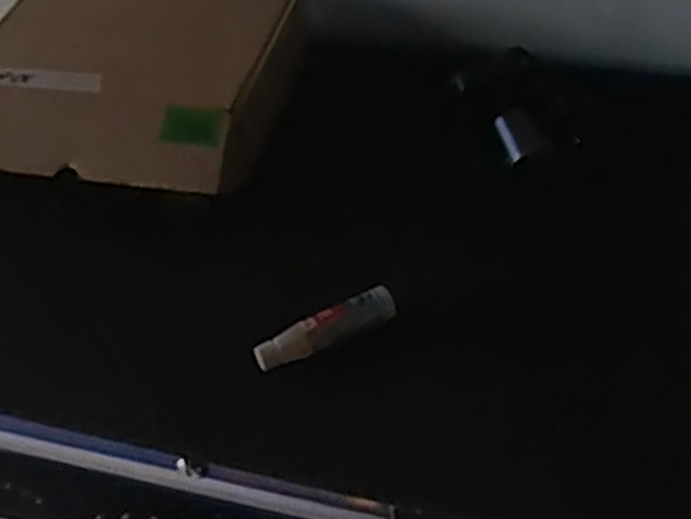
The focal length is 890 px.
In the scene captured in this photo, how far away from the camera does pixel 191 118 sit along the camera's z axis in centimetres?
72.9

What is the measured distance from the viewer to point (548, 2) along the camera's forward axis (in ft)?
2.663

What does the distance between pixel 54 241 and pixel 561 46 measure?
1.598 feet

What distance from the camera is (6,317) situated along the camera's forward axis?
75.0 cm

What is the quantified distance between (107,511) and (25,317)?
0.569 ft

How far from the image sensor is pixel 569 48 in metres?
0.823

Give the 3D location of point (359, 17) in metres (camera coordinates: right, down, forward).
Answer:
(0.013, -0.220, 0.806)

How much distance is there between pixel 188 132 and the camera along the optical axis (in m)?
0.729

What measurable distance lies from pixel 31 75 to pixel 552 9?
46.4 centimetres

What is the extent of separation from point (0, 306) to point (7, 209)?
83 mm

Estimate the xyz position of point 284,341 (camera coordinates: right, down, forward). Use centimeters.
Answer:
(-4.2, 5.7, 61.8)

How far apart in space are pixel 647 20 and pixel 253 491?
530 mm

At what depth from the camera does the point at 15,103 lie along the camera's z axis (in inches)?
28.63

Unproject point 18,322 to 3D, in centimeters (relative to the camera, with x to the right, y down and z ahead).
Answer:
(-27.3, 5.2, 74.7)

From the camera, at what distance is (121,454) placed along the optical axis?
0.634 m

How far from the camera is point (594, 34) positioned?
0.809 m

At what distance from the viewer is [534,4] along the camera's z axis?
0.815 metres
